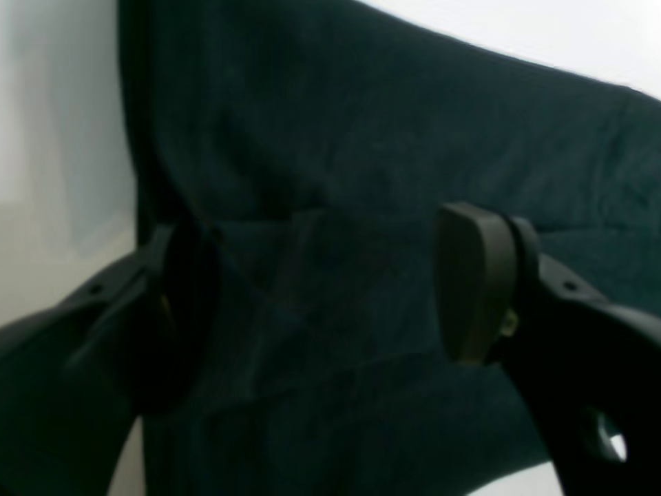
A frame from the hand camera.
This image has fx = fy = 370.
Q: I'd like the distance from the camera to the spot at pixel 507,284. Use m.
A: 0.077 m
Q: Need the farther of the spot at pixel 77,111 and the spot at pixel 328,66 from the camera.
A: the spot at pixel 328,66
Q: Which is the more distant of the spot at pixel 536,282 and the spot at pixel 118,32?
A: the spot at pixel 118,32
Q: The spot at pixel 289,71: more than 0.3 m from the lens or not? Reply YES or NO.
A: NO
